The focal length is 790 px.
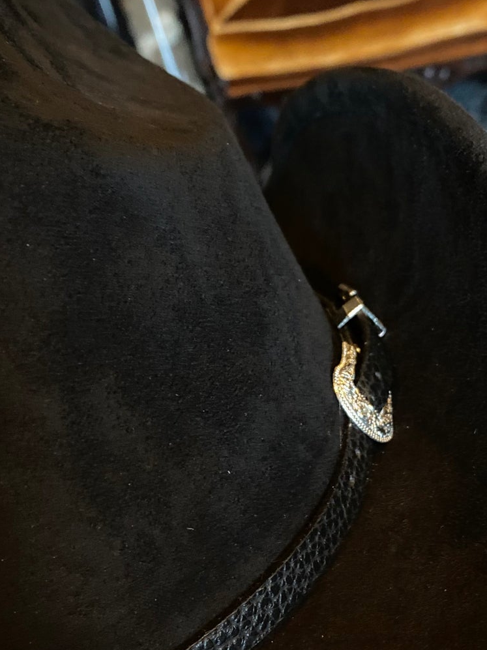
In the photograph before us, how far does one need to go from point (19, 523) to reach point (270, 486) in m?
0.15

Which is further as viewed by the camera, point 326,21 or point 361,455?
point 326,21

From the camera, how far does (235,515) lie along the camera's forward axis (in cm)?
46

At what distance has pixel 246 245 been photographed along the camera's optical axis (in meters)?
0.50

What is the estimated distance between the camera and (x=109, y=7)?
2.89 m

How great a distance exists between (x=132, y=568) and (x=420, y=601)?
0.18 metres

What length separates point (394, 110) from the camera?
616mm

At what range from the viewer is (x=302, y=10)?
7.32ft

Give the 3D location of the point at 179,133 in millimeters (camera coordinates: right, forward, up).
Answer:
(-40, 501, 120)

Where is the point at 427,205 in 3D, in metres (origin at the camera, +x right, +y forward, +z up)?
(0.14, 0.59, 0.09)

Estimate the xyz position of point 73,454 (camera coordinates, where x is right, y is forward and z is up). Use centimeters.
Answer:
(-9, 41, -7)

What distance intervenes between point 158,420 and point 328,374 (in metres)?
0.15

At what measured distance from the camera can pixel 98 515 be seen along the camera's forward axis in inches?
16.4

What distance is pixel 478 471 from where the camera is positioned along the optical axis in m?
0.51

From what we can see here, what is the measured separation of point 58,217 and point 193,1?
83.5 inches

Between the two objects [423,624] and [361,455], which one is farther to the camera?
[361,455]

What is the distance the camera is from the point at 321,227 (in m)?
0.75

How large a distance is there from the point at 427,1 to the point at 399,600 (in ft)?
6.31

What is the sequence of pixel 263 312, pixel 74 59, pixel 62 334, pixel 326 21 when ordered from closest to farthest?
pixel 62 334
pixel 263 312
pixel 74 59
pixel 326 21

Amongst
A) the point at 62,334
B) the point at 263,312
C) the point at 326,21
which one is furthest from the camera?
the point at 326,21

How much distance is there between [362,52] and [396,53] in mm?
91

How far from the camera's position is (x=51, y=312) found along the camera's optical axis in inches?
15.7
